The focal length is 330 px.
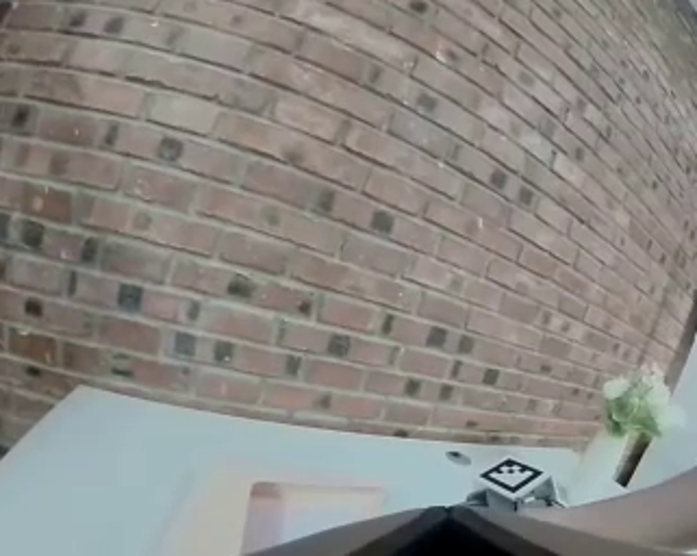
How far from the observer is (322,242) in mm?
578

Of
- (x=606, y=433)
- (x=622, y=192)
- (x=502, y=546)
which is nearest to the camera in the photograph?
(x=502, y=546)

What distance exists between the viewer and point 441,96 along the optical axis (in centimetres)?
58.5

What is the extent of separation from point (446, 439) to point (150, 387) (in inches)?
24.38

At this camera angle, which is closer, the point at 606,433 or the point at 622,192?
the point at 606,433

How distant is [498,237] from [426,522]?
2.140 feet

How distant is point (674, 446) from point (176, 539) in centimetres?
149.8

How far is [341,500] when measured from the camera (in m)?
0.381

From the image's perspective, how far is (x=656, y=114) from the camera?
70.0cm

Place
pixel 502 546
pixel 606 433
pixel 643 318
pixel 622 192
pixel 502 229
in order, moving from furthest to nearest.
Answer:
1. pixel 643 318
2. pixel 622 192
3. pixel 502 229
4. pixel 606 433
5. pixel 502 546

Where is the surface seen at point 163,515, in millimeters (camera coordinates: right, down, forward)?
(-228, 250, 309)

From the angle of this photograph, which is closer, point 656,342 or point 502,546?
point 502,546

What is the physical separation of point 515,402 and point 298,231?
0.646 metres

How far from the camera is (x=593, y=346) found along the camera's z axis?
748 mm

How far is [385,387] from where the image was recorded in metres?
0.632

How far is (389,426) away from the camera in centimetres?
64.5

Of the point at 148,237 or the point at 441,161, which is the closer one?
the point at 148,237

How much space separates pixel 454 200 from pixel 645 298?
77.9 centimetres

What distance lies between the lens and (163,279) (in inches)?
21.10

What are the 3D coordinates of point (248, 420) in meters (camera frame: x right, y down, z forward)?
(-0.192, 0.249, 0.576)

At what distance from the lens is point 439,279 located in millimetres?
628

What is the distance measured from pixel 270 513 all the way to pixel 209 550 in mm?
125

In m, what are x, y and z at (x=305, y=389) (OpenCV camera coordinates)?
(-0.087, 0.204, 0.601)
